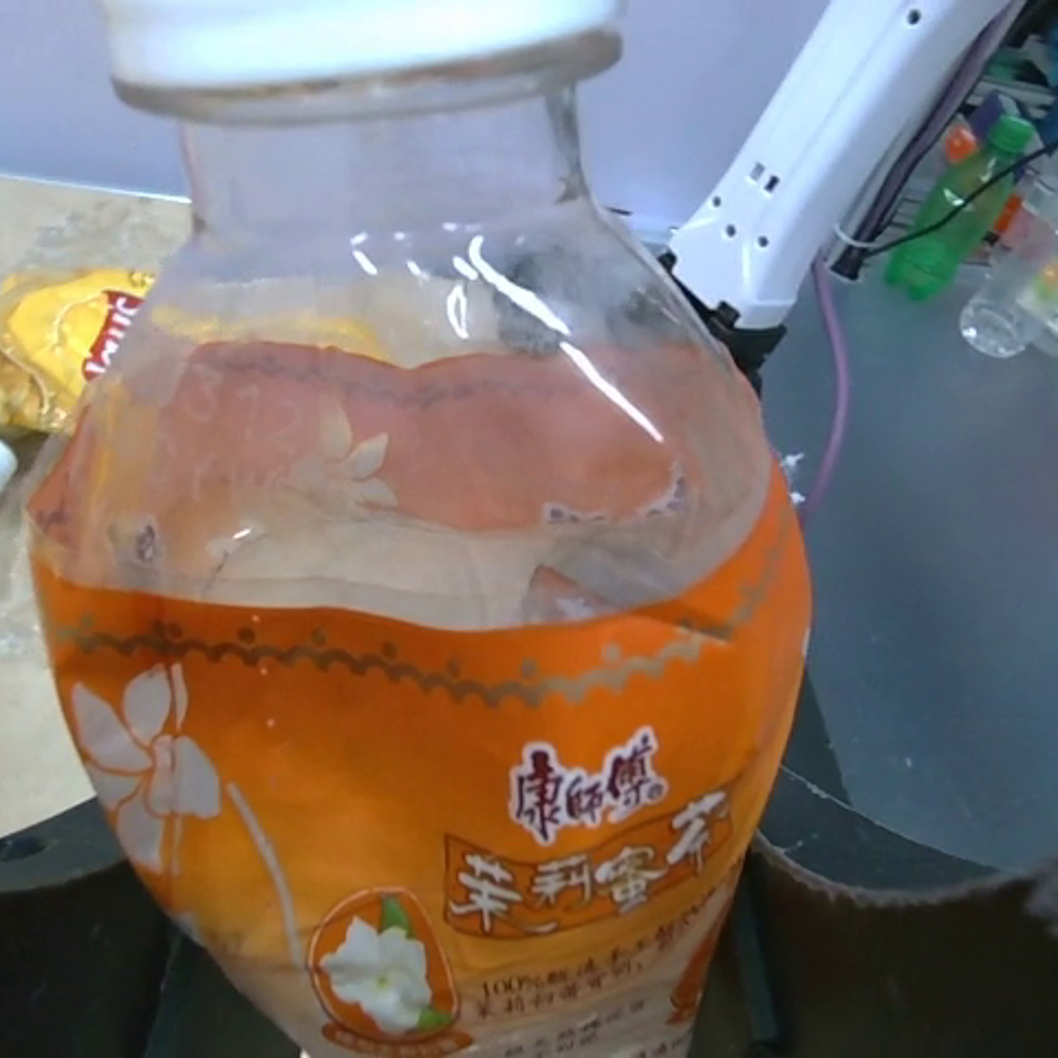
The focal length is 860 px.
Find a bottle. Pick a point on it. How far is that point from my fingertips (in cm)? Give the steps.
Where the fingertips would meet: at (488, 678), depth ≈ 14.8 cm
Bottle: at (926, 263), depth ≈ 77.6 cm
Ahead = object depth - fingertip depth = 77.6 - 14.8 = 62.8 cm
Right of the fingertips ≈ 36.3 cm
Down from the fingertips ≈ -27.3 cm
Total distance = √(ahead² + right² + down²) = √(62.8² + 36.3² + (-27.3)²) = 77.5 cm
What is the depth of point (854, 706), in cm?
50.5
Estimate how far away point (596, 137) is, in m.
0.704
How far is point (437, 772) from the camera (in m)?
0.054
